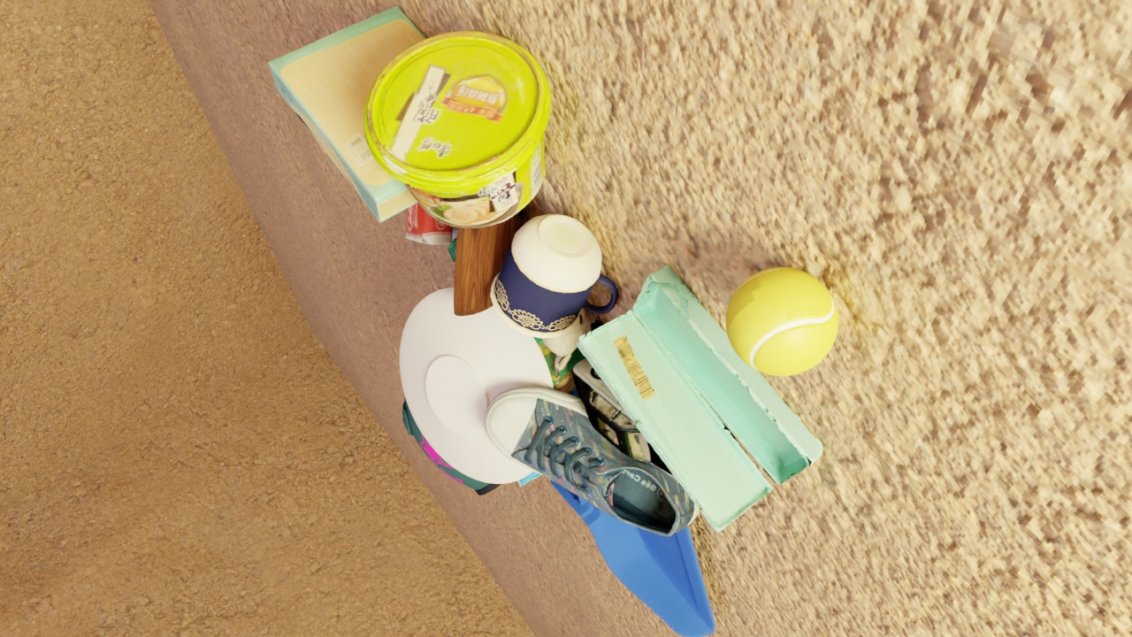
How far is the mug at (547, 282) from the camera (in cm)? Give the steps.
Endpoints: (492, 285), (617, 285)
Real size: about 11.1 cm
Size in pixels = 617 - 492 = 125 px
Focal length: about 810 px
Distance from the camera = focal length * real size / size in pixels = 810 * 11.1 / 125 = 71.9 cm
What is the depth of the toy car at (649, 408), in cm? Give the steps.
Endpoints: (599, 327), (712, 472)
Real size: about 17.1 cm
Size in pixels = sqrt((712 - 599)^2 + (472 - 327)^2) = 184 px
Distance from the camera = focal length * real size / size in pixels = 810 * 17.1 / 184 = 75.3 cm
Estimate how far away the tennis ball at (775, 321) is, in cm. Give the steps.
Endpoints: (725, 321), (838, 321)
Real size: about 6.8 cm
Size in pixels = 838 - 725 = 113 px
Distance from the camera = focal length * real size / size in pixels = 810 * 6.8 / 113 = 48.7 cm
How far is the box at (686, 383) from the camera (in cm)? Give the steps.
Endpoints: (645, 279), (793, 476)
Real size: about 19.0 cm
Size in pixels = sqrt((793 - 645)^2 + (476 - 279)^2) = 246 px
Distance from the camera = focal length * real size / size in pixels = 810 * 19.0 / 246 = 62.6 cm
